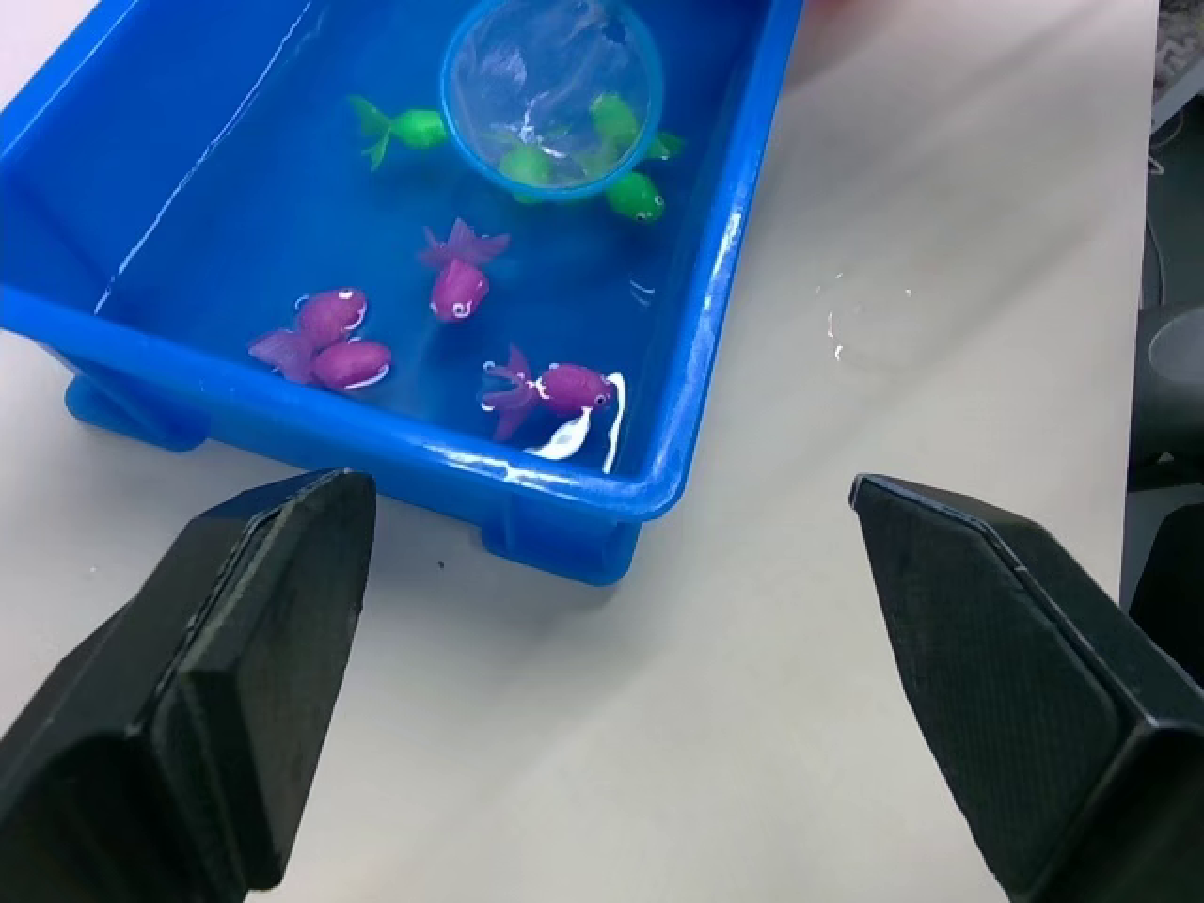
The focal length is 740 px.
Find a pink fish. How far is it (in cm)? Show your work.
Position in the image: (567, 386)
Opposite edges: (481, 402), (586, 367)
Size in pixels = √((586 - 481)² + (402 - 367)²) = 111 px
True size ≈ 3.3 cm
Distance = focal length · true size / size in pixels = 740 · 3.3 / 111 = 22.0 cm
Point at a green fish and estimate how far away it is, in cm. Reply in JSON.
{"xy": [420, 130], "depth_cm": 24.1}
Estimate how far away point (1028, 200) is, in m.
0.310
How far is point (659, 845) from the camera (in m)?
0.195
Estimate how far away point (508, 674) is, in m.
0.211
